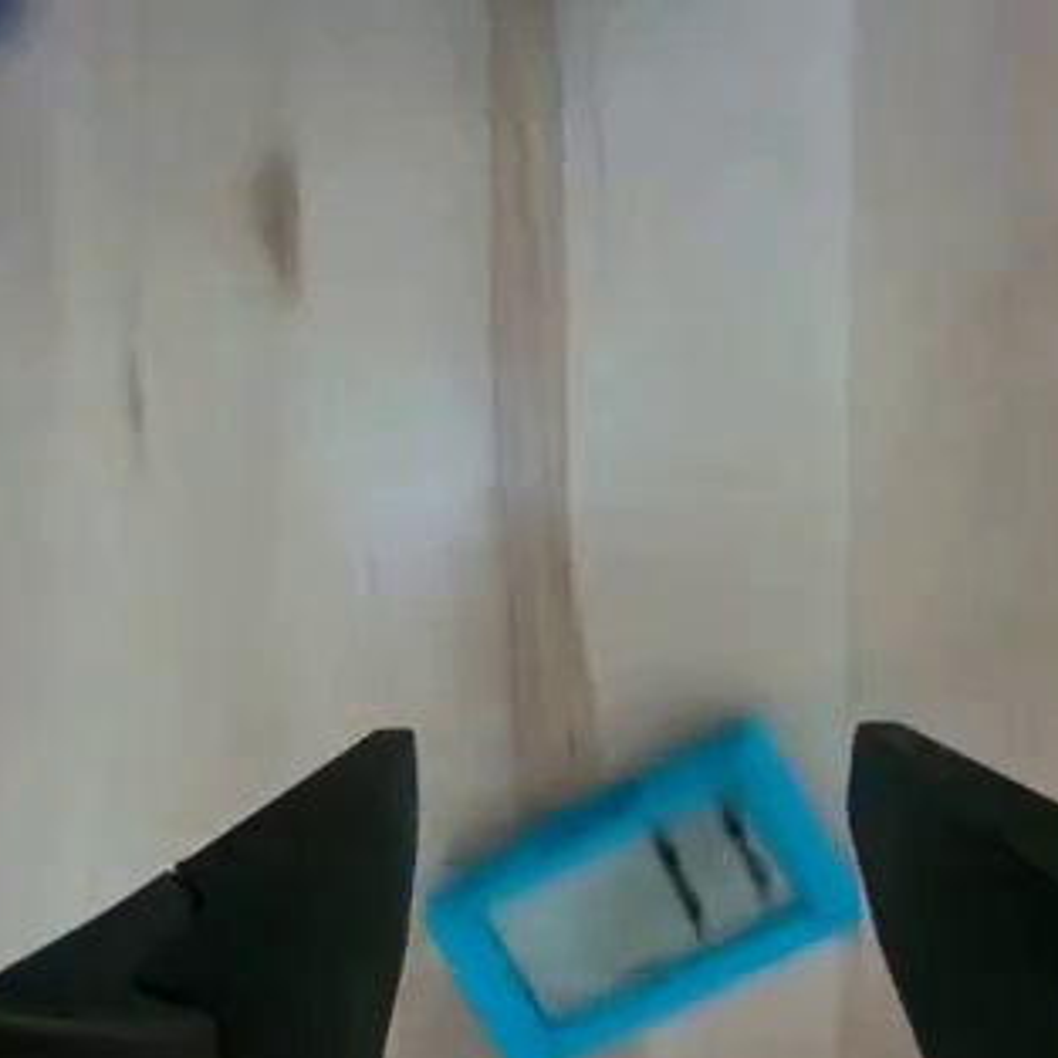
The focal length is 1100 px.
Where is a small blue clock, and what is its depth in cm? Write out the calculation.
Location: (677, 880)
Edge pixels: (464, 993), (810, 816)
Size in pixels = sqrt((810 - 464)**2 + (993 - 816)**2) = 389 px
Actual size ~ 6.4 cm
Distance from the camera = focal length * actual size / size in pixels = 1100 * 6.4 / 389 = 18.1 cm
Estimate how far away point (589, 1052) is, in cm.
18.2
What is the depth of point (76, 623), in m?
0.201
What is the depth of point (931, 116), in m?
0.165
